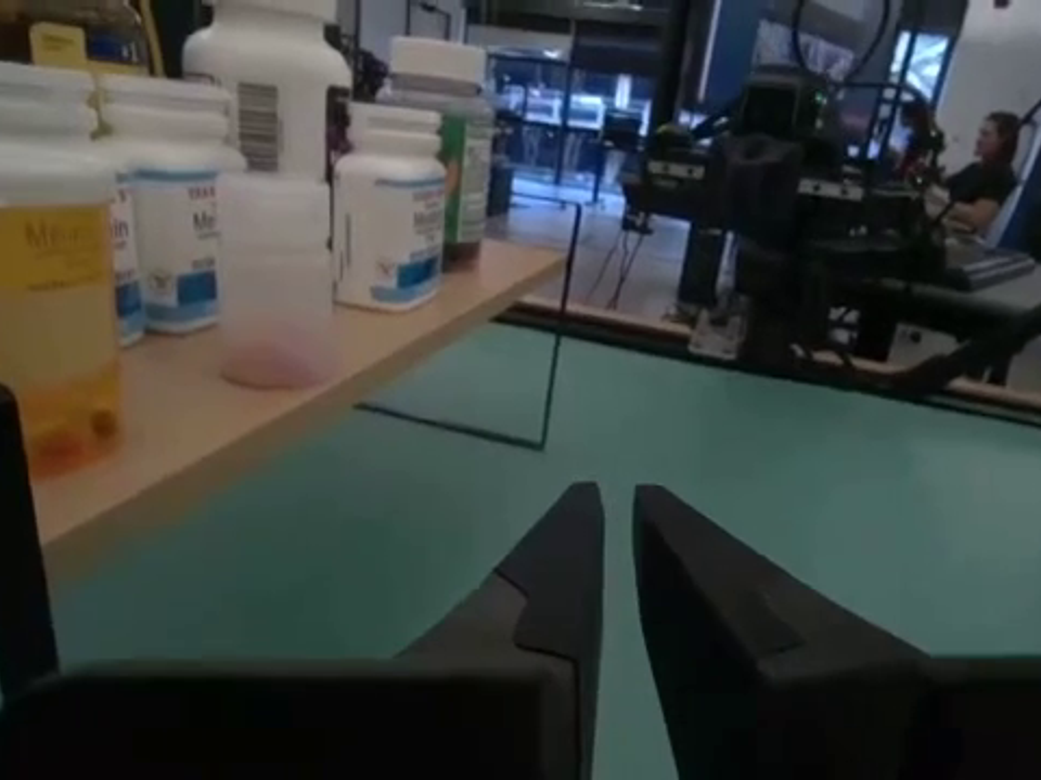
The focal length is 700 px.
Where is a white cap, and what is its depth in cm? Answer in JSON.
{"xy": [434, 57], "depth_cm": 34.3}
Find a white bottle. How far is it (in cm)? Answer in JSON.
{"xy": [391, 174], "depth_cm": 28.3}
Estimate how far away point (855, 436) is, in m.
0.621
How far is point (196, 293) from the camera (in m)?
0.243
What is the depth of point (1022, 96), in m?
3.997
